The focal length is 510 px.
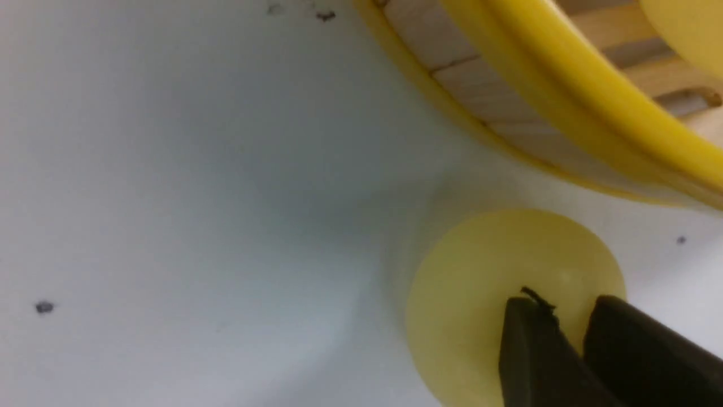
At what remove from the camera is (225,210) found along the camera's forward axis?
0.434 ft

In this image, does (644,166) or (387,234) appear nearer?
(644,166)

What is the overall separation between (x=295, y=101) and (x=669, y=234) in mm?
116

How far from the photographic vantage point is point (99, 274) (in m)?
0.130

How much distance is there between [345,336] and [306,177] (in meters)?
0.046

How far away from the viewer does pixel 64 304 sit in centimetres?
13.0

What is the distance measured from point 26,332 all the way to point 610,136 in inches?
5.52

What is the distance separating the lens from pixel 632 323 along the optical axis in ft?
0.334

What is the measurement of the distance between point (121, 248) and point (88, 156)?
24 millimetres

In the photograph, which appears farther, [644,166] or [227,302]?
[227,302]

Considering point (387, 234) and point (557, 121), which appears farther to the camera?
point (387, 234)

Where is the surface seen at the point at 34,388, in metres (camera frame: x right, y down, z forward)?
(-0.085, 0.046, 0.132)

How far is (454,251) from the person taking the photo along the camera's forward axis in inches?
4.77

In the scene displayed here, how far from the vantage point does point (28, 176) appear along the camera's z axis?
124 millimetres

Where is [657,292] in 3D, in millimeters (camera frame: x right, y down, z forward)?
(89, 25, 155)

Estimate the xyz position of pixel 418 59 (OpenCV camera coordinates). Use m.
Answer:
(0.013, -0.036, 0.123)

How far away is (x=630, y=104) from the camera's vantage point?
2.99 inches

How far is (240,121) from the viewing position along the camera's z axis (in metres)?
0.130

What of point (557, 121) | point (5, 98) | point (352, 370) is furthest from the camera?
point (352, 370)

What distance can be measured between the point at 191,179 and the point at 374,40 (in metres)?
0.059

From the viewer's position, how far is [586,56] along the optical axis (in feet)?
0.242

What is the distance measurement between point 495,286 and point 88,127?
0.340ft

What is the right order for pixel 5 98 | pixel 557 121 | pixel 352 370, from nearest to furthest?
pixel 557 121
pixel 5 98
pixel 352 370
